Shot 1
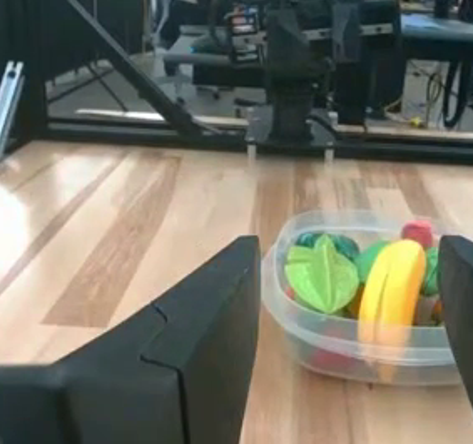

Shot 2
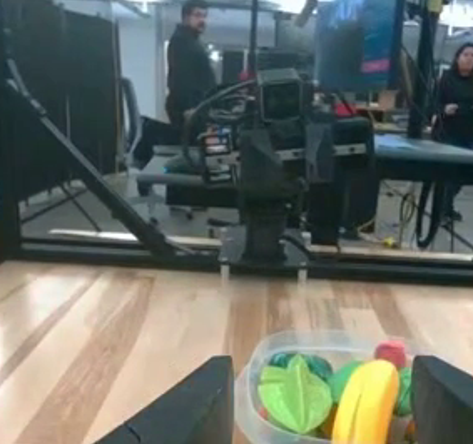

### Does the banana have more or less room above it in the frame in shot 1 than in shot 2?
Less.

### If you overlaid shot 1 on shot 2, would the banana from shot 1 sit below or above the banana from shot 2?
Above.

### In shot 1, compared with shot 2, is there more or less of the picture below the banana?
More.

